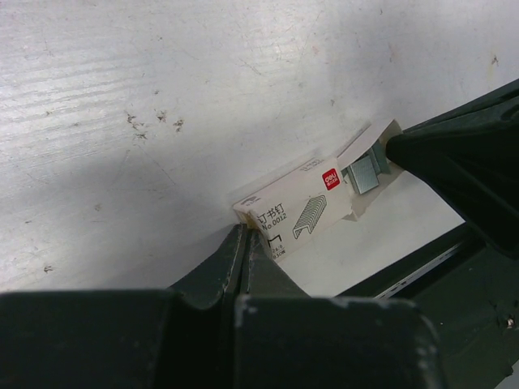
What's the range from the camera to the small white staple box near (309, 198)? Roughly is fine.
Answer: That's 15 centimetres.
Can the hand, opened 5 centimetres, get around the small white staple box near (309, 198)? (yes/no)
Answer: Yes
